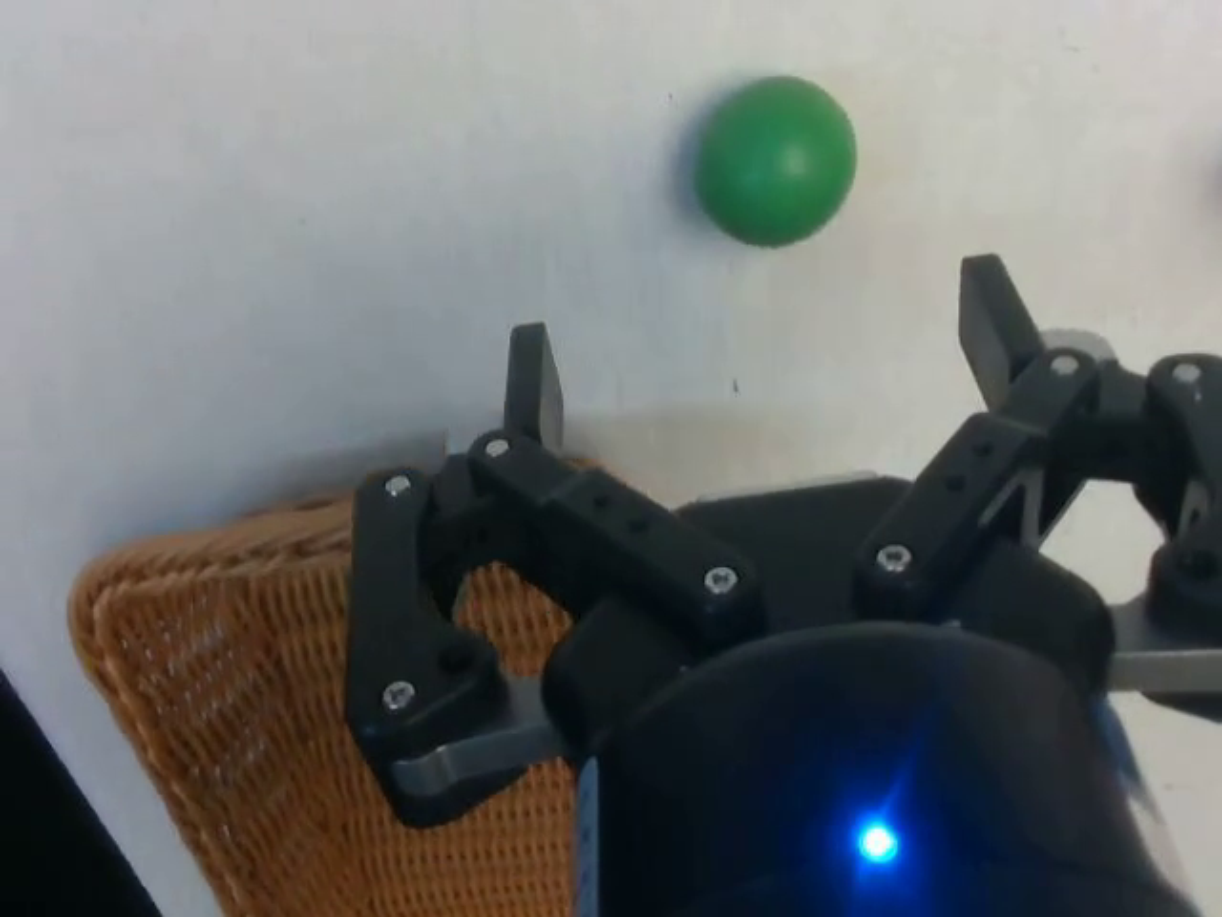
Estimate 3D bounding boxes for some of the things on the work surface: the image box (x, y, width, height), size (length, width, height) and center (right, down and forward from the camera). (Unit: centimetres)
green ball: [695, 76, 160, 170], [3.9, 3.8, 4.2], [4.3, -8.3, 31.5] cm

